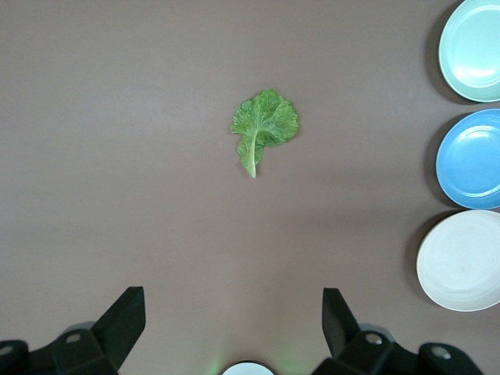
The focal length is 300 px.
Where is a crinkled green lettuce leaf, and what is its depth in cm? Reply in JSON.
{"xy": [264, 120], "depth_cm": 59.7}
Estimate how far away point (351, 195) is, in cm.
63.2
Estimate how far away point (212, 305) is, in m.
0.684
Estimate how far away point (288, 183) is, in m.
0.630
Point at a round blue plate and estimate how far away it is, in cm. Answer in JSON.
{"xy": [467, 160], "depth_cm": 60.7}
